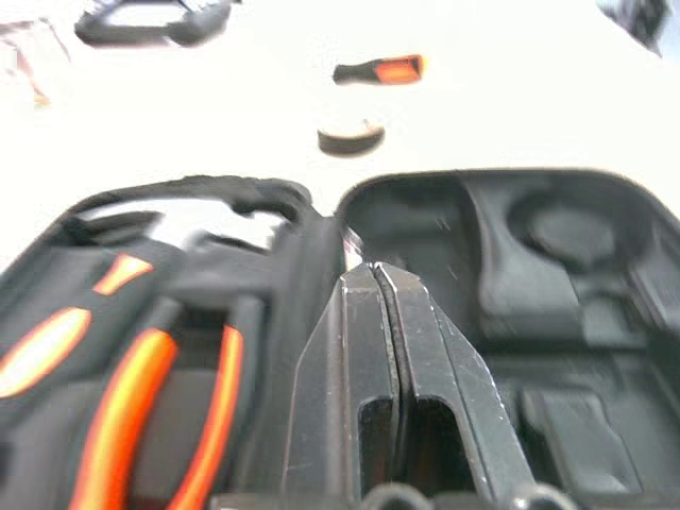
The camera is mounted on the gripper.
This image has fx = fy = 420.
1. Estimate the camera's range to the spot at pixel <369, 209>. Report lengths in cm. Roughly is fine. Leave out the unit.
21
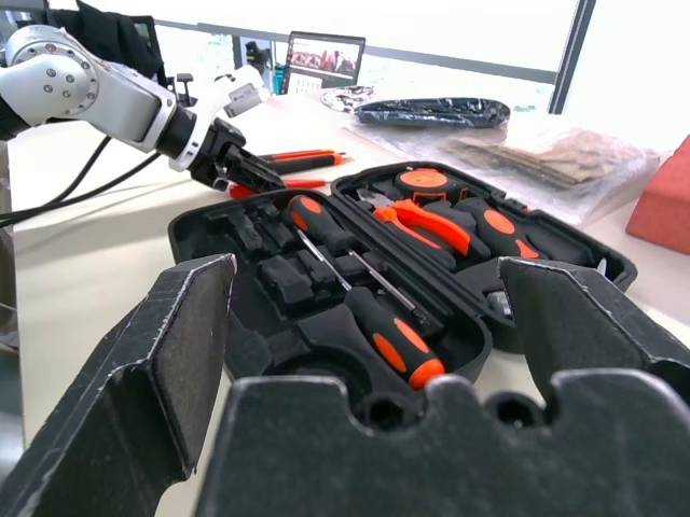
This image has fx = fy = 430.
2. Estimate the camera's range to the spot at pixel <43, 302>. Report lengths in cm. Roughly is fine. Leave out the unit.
30
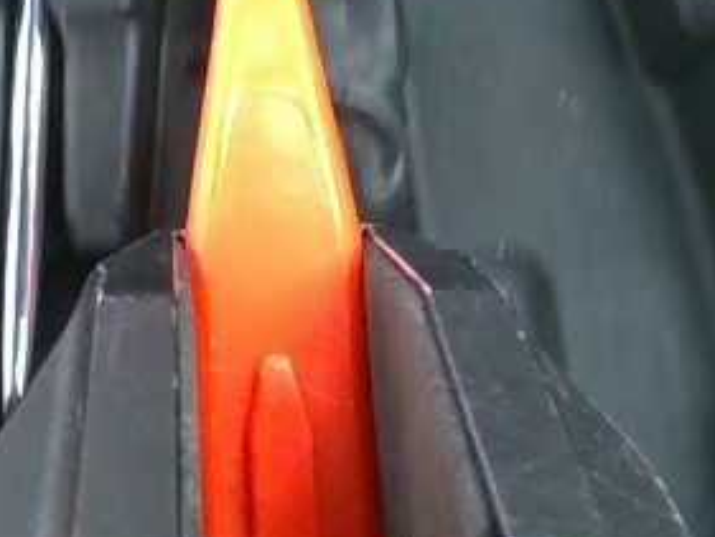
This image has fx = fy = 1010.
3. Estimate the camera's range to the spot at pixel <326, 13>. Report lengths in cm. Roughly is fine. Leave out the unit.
12
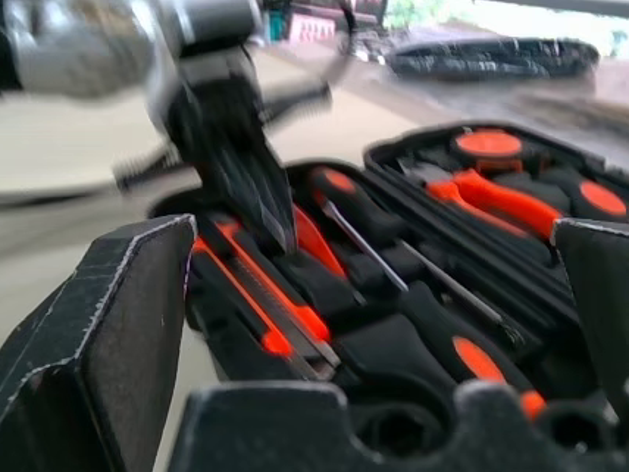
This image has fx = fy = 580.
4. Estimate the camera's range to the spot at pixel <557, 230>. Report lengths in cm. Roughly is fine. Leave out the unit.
10
